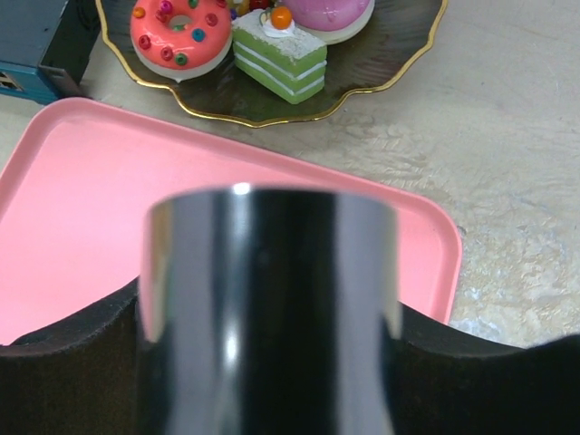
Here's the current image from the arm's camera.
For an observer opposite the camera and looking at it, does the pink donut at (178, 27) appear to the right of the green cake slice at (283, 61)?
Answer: Yes.
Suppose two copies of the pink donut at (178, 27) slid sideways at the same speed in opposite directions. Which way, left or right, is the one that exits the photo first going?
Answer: Left.
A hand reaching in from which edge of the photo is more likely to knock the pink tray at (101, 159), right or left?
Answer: Left.
